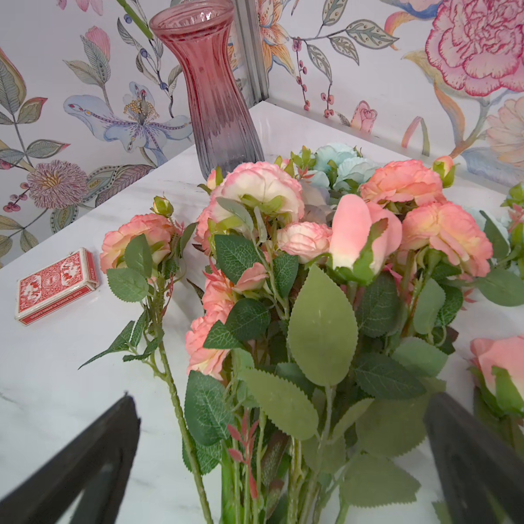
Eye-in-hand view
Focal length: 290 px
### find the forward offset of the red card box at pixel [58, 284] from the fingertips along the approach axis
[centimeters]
25.8

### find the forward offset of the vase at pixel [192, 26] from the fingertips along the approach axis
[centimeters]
31.1

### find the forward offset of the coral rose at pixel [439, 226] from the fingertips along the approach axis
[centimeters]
16.0

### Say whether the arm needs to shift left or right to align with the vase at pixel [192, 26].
left

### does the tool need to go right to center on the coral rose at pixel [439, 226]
Yes

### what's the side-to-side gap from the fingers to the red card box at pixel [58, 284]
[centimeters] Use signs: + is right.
-29.1

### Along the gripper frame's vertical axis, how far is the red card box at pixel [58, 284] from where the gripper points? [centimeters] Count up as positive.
-11.9

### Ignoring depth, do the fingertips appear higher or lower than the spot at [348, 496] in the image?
Higher

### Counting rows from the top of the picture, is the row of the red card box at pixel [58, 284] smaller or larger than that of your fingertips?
Smaller

